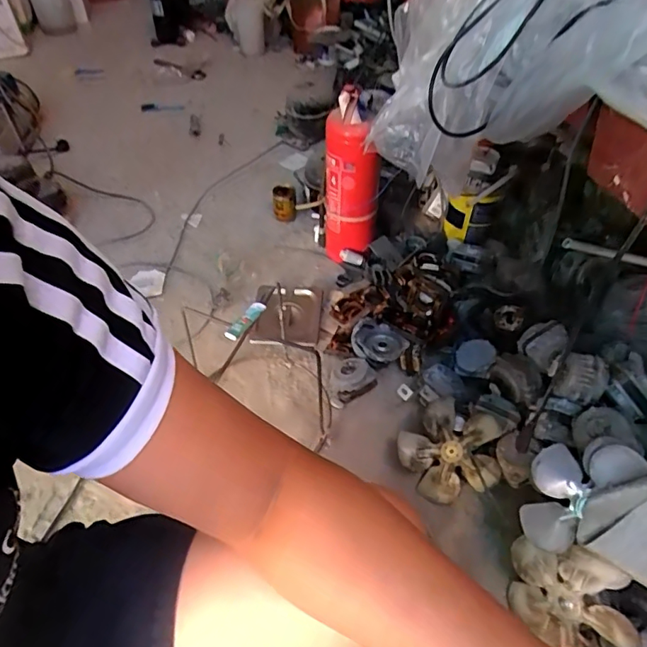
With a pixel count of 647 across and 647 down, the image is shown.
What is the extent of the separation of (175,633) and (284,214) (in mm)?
1173

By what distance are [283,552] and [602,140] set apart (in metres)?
0.535

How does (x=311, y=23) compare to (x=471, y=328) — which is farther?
(x=311, y=23)

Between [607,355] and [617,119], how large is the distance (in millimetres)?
518

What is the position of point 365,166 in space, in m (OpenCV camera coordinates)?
(0.090, -0.334, 1.084)

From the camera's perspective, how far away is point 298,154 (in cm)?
171.7

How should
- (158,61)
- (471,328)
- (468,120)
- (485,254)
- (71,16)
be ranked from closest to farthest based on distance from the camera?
(468,120), (471,328), (485,254), (158,61), (71,16)

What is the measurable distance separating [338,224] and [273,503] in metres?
1.004

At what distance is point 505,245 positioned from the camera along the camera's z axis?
1.310m

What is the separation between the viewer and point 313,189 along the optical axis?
4.533 ft

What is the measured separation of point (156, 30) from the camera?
2251 millimetres

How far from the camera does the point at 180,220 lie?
1.447m

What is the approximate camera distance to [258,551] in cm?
30.9

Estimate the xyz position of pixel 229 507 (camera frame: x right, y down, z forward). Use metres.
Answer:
(-0.055, 0.107, 0.295)

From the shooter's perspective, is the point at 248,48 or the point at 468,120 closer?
the point at 468,120

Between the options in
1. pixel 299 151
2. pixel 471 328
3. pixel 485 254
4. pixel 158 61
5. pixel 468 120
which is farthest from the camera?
pixel 158 61

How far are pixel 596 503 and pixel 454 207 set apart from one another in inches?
32.64

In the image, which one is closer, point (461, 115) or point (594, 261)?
point (461, 115)

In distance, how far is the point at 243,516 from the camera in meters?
0.298

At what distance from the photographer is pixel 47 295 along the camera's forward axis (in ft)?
0.668

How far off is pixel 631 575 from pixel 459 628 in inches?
20.08

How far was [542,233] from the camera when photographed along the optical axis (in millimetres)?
1301

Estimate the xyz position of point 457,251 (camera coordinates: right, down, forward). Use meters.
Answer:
(0.335, -0.179, 1.268)
